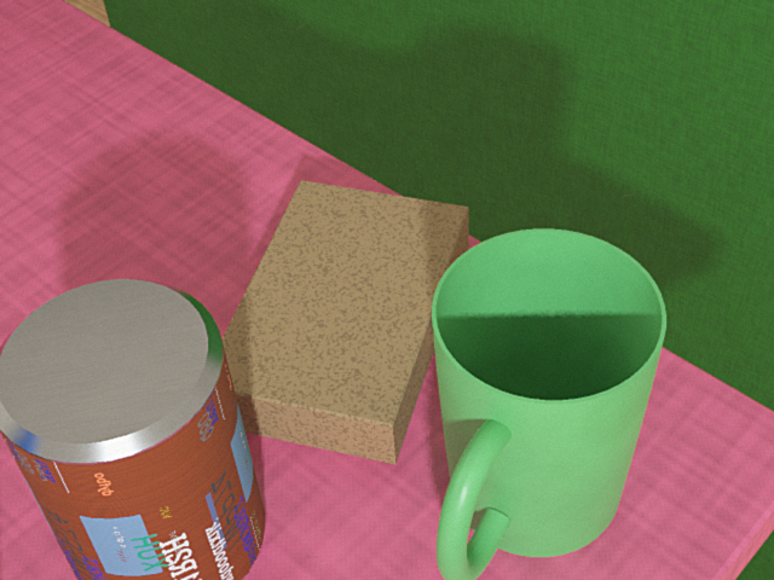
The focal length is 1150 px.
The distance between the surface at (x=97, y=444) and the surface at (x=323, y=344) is 14.3 cm.
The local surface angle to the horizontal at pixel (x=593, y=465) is 87 deg.
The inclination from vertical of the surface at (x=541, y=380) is 3 deg.
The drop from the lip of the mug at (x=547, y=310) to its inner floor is 9.9 cm.
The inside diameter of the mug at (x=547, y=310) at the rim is 7.3 cm.
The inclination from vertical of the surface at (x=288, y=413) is 0 deg.
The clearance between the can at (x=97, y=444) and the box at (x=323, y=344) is 1.5 cm.
